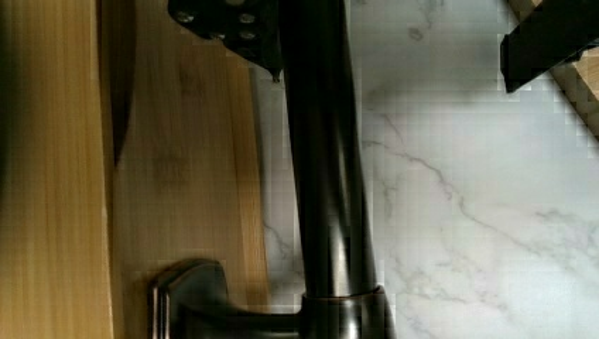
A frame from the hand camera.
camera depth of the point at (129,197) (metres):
0.111
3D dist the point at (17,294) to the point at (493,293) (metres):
0.186
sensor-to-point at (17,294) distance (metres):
0.095
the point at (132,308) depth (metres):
0.105
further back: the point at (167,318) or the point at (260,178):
point at (260,178)
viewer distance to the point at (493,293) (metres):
0.202
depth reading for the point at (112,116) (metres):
0.104
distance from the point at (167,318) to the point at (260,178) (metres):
0.113
